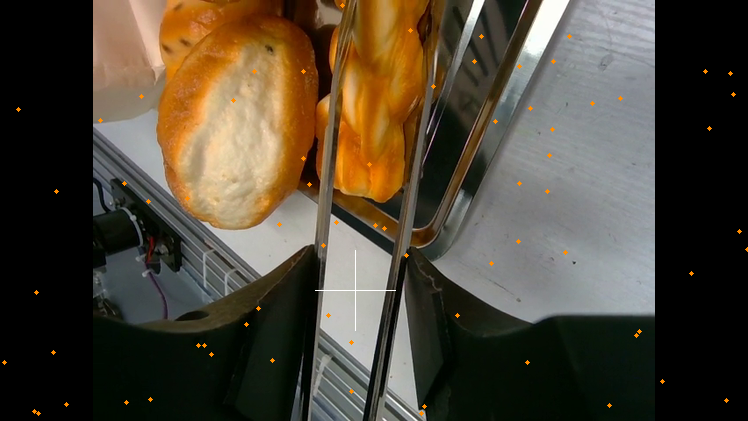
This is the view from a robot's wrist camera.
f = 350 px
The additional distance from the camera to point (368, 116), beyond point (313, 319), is 6.5 cm.
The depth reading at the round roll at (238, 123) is 19.5 cm.
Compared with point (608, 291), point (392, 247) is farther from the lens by 6.9 cm.
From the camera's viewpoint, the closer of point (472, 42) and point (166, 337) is point (166, 337).
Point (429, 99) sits 18.8 cm from the camera.
